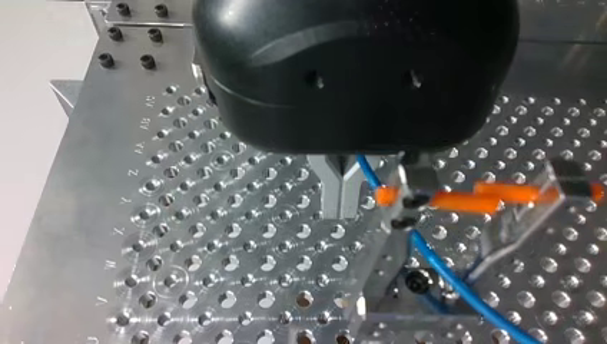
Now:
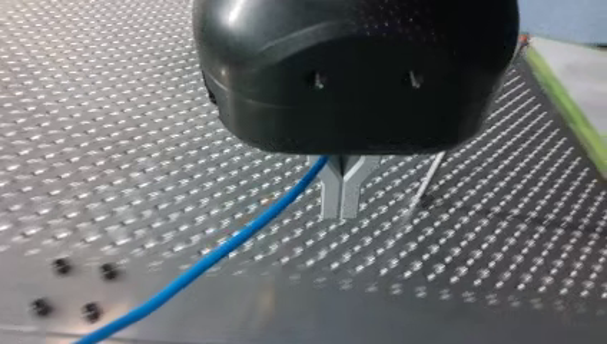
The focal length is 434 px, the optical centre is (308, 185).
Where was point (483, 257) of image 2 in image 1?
out of view
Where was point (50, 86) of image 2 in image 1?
out of view
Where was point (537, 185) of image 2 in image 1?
out of view
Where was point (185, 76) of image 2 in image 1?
out of view
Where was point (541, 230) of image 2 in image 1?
out of view
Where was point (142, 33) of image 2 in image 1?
out of view
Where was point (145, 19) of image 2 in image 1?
out of view
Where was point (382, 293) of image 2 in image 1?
out of view
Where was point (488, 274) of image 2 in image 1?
out of view
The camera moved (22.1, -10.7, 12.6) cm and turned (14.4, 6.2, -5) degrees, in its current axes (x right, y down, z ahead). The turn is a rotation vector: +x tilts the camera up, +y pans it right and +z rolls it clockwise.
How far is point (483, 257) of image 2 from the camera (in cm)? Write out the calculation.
Same point in image 1: out of view, so can't triangulate
Estimated depth ~ 37.8 cm
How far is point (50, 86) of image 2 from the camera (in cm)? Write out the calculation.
Same point in image 1: out of view, so can't triangulate
Estimated depth ~ 43.2 cm
